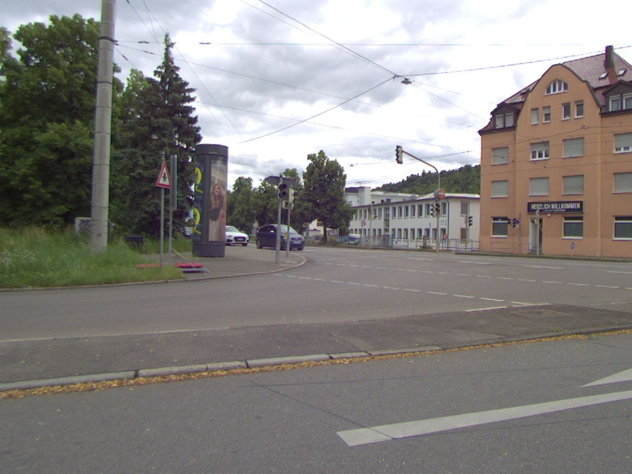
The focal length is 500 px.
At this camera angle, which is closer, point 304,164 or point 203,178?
point 203,178

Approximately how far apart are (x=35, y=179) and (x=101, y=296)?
24.2 metres

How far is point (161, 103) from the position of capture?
28.4 metres

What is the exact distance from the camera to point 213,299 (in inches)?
387

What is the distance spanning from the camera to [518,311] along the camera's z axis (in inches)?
320

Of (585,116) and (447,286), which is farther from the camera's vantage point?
(585,116)

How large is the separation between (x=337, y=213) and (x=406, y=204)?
415 inches

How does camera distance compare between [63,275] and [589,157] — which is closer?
[63,275]

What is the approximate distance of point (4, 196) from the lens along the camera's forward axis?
32289 millimetres

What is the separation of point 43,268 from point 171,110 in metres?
17.2

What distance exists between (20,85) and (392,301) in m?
31.2

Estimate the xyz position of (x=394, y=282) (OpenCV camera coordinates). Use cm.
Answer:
(204, 111, 1302)

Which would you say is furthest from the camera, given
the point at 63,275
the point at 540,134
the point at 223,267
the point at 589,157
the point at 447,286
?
the point at 540,134

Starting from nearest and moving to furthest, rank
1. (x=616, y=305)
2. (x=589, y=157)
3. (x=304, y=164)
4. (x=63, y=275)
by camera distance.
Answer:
(x=616, y=305) → (x=63, y=275) → (x=589, y=157) → (x=304, y=164)

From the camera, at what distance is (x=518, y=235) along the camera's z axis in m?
47.1

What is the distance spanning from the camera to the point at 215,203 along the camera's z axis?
22185 mm

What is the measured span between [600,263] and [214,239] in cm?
1553

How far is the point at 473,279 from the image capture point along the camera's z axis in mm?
13457

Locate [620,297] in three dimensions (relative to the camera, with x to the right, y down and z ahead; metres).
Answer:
(6.22, 1.19, 10.21)

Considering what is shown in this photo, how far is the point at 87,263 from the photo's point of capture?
47.2 feet

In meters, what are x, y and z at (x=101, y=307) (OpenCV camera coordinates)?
(-3.79, 1.19, 8.99)

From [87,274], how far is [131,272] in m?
1.10

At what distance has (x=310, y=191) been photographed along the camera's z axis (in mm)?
73042
